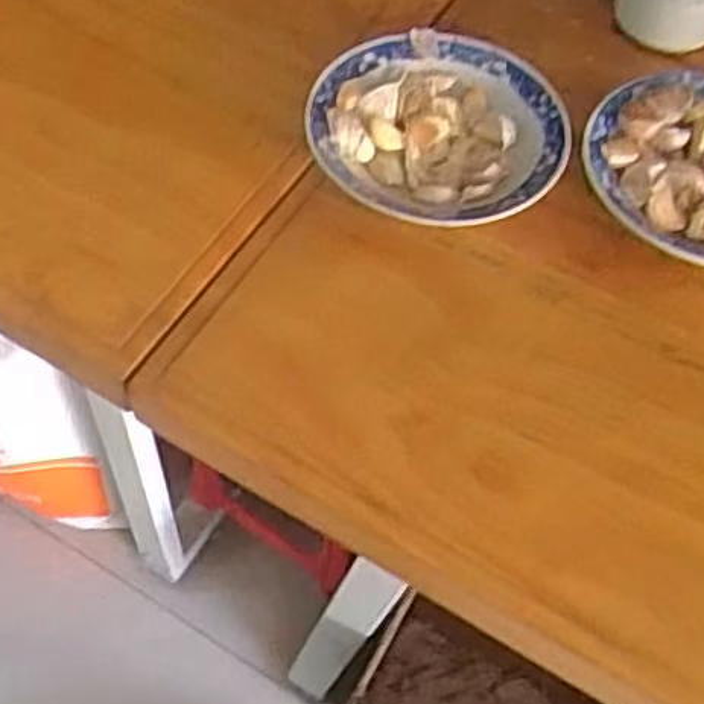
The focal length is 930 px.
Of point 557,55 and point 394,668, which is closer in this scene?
point 557,55

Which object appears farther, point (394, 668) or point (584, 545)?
point (394, 668)

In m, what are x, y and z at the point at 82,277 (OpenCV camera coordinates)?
(-0.168, -0.047, 0.578)

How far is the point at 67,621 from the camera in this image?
1.180m

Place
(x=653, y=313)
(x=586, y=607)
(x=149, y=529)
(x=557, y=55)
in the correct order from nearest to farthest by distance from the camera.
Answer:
(x=586, y=607) → (x=653, y=313) → (x=557, y=55) → (x=149, y=529)

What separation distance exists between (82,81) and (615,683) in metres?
0.527

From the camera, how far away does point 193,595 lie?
119.5cm

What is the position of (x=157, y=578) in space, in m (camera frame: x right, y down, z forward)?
(-0.251, 0.292, 1.198)

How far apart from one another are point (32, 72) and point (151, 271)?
20.4 cm

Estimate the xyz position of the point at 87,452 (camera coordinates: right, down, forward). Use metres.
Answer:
(-0.308, 0.117, 1.079)

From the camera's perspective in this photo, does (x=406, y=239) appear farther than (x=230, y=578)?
No

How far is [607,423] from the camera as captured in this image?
557mm

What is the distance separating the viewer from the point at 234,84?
2.237 ft

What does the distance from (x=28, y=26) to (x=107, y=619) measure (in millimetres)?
768

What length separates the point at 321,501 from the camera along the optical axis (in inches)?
20.64

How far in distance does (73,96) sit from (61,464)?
57.6 centimetres

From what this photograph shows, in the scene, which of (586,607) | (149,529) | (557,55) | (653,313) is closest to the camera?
(586,607)

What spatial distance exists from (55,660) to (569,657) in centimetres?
85.7

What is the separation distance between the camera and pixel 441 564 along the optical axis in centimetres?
50.9

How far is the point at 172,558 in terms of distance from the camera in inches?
46.11

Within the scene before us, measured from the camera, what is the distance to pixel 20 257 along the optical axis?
58.2cm

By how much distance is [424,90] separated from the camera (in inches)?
25.19

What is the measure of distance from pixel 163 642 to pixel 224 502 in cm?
19.2
